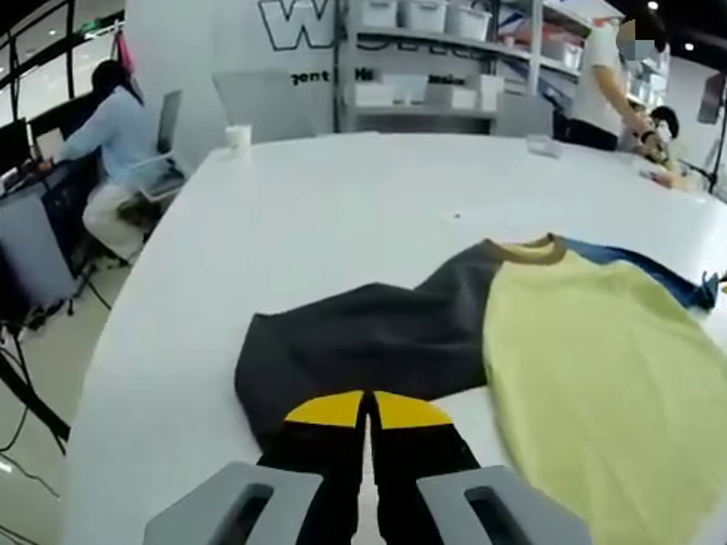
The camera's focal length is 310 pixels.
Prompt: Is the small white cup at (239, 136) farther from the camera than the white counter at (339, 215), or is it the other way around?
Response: The small white cup.

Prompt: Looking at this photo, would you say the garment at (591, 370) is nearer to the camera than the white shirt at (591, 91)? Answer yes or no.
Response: Yes.

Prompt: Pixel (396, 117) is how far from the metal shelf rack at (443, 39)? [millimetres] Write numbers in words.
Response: Eight hundred twenty-two millimetres.

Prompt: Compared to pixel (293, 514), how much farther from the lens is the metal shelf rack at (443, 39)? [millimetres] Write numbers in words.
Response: One thousand five hundred sixty millimetres.

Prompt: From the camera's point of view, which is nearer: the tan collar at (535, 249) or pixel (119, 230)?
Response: The tan collar at (535, 249).

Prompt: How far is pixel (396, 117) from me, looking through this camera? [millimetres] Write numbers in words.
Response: Two thousand three hundred thirty-nine millimetres.

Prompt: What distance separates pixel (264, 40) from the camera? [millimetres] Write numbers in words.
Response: One thousand eight hundred thirty-four millimetres.

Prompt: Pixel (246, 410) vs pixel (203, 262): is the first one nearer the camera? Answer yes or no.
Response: Yes.

